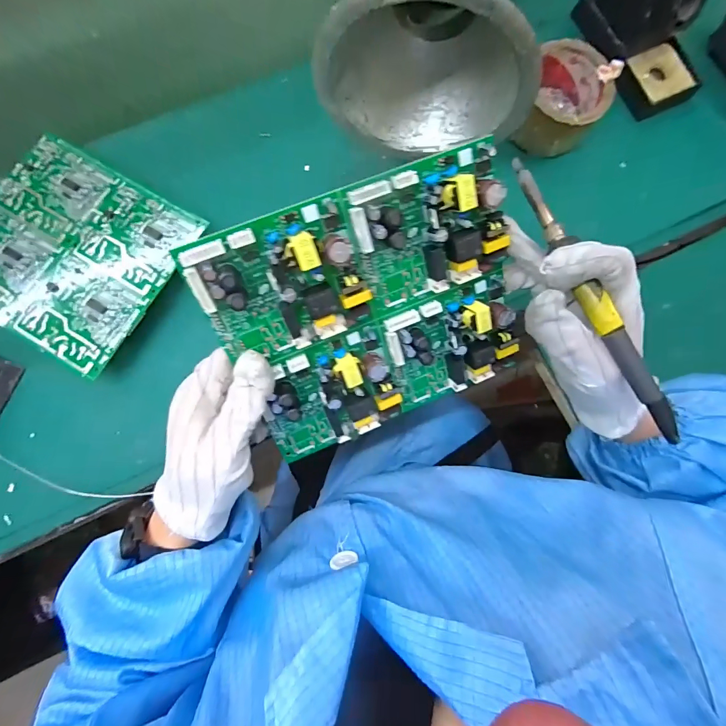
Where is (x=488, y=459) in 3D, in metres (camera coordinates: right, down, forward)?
(0.167, 0.129, 0.489)

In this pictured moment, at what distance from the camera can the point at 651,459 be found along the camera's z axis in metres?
0.279

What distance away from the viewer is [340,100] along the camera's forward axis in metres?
0.332

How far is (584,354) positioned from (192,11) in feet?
2.207

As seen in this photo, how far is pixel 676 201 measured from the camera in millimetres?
390

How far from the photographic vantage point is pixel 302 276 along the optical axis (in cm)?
21.2

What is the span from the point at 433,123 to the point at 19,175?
40.3 cm

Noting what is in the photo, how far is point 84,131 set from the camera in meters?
0.418

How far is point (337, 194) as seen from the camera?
20.8cm

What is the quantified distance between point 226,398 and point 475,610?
0.190 meters

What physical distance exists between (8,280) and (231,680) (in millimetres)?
377

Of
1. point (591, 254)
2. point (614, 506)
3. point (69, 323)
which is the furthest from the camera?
point (69, 323)

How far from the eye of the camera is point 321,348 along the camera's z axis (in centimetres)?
24.8

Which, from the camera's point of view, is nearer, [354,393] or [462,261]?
[462,261]

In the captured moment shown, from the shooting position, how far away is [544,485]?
0.270m

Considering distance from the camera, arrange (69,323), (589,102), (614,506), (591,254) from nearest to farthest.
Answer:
(591,254)
(614,506)
(69,323)
(589,102)

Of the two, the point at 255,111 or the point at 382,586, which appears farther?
the point at 255,111

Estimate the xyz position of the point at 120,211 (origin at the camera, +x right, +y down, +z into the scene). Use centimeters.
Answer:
(-23.0, -14.3, 34.9)

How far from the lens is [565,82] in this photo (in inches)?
15.50

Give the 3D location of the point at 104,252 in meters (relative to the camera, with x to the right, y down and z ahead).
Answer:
(-0.240, -0.102, 0.342)

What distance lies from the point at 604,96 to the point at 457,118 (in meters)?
0.142

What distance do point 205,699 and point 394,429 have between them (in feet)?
1.055

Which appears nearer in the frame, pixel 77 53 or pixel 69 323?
pixel 69 323
